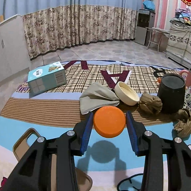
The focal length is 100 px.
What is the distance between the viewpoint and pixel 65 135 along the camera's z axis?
0.245 ft

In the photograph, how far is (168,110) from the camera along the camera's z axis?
0.585ft

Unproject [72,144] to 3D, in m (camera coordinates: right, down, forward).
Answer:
(-0.018, 0.037, 0.070)

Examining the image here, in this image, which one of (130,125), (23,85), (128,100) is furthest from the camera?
(23,85)

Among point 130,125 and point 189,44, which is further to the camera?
point 189,44

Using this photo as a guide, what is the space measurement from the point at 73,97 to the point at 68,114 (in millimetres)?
49

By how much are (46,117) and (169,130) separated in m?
0.259

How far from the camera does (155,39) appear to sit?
1.993 metres

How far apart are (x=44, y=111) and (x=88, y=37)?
2321 millimetres

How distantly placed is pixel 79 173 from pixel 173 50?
7.640 ft

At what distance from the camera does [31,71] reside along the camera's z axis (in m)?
0.260

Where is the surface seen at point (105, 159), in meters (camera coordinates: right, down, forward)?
(0.012, 0.100, 0.138)

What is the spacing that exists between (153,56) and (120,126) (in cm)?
211.3

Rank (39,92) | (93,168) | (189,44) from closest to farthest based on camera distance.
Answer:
(93,168), (39,92), (189,44)

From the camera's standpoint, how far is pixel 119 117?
116 millimetres

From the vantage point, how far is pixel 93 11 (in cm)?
169.3

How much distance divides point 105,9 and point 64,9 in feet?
3.155

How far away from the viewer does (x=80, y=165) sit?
130 millimetres

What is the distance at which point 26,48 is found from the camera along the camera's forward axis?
128.1cm

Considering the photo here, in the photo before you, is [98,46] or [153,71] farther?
[98,46]

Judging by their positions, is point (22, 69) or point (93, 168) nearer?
point (93, 168)

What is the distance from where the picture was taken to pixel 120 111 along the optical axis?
0.393ft

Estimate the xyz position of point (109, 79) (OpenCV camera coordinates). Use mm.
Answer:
(40, -47, 293)
